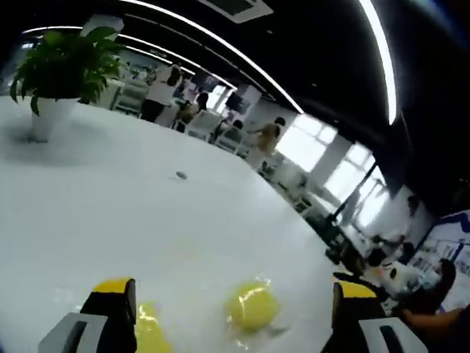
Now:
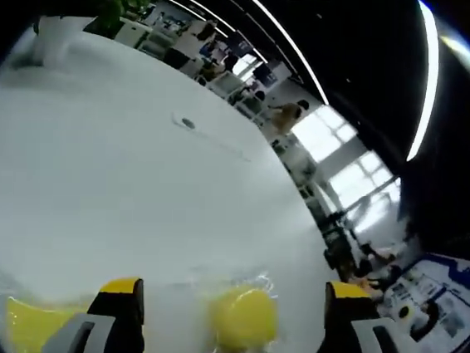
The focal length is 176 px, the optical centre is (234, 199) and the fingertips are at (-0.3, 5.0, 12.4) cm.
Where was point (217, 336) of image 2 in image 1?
[231, 324]
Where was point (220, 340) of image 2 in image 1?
[235, 326]
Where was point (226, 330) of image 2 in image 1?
[239, 319]
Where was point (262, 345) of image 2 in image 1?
[275, 327]
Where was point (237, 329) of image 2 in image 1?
[248, 316]
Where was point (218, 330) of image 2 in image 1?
[232, 320]
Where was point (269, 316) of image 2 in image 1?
[277, 305]
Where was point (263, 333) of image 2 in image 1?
[274, 318]
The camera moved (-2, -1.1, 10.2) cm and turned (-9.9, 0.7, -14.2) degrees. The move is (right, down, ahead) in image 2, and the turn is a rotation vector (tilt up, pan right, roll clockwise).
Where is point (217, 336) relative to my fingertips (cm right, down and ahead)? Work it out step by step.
Match in image 1: (231, 324)
Lens distortion: too large to triangulate
Depth by eye ≈ 13.8 cm
Right of the camera ≈ -1.8 cm
Down from the camera ≈ 13.9 cm
Offset = (right, down, depth) − fingertips = (-1.8, 13.9, 13.8) − (-0.3, 5.0, 12.4) = (-1.5, 8.9, 1.4) cm
Would the fingertips close on that exact spot? no
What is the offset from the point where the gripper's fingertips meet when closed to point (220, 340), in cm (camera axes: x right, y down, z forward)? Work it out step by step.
Match in image 1: (235, 326)
Lens distortion: too large to triangulate
Depth by eye ≈ 13.3 cm
Right of the camera ≈ -1.4 cm
Down from the camera ≈ 13.9 cm
Offset = (right, down, depth) − fingertips = (-1.4, 13.9, 13.3) − (-0.3, 5.0, 12.4) = (-1.1, 8.9, 0.9) cm
Would the fingertips close on that exact spot? no
